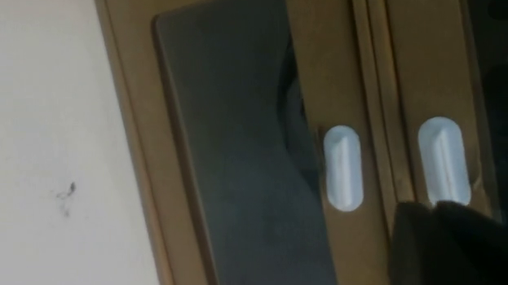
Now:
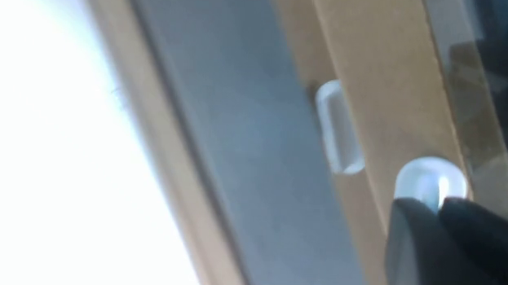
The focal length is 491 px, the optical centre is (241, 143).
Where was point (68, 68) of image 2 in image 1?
[10, 179]
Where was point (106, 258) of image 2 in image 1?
out of view
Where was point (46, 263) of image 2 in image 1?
out of view
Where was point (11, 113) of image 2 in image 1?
out of view
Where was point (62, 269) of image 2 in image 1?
out of view
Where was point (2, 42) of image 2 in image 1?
out of view
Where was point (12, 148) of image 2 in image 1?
out of view
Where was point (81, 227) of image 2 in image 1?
out of view
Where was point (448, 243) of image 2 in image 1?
on the gripper
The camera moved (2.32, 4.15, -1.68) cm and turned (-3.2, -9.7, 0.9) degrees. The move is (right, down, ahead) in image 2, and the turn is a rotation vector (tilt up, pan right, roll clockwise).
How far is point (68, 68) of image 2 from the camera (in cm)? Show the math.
Same point in image 1: (10, 179)
Lens distortion: small
With the camera's turn undone = (10, 179) rotated by (3.2, 9.7, -0.9) degrees = (106, 153)
Disparity in y = 153 − 68 = 85 px
Pixels from centre = 153 − 143 = 10 px
Depth = (focal length × move down − pixels from centre × move ahead) ÷ disparity = (491 × 4.15 − 10 × (-1.68)) ÷ 85 = (2037.65 − (-16.8)) ÷ 85 = 2054.45 ÷ 85 = 24.2 cm
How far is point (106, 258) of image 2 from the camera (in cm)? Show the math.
Same point in image 1: out of view, so can't triangulate
Depth ≈ 24.7 cm
